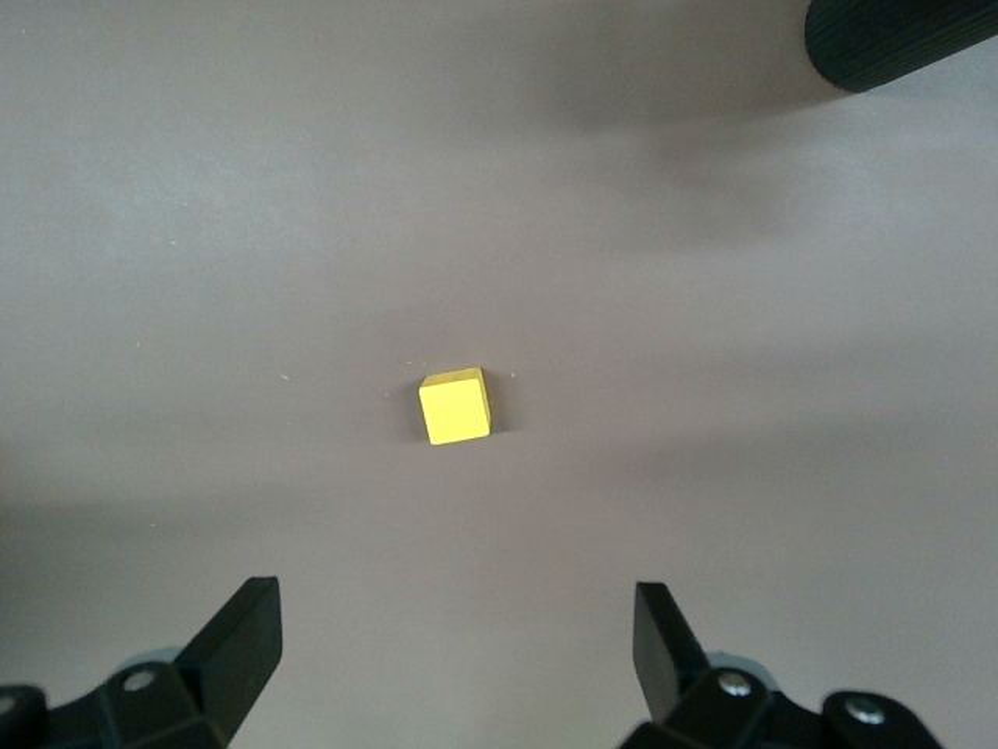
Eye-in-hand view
Operator: Work out how far the gripper fingertips are from the small bright yellow block at (x=452, y=397). (Unit: metres) No need to be exact.
Robot: 0.33
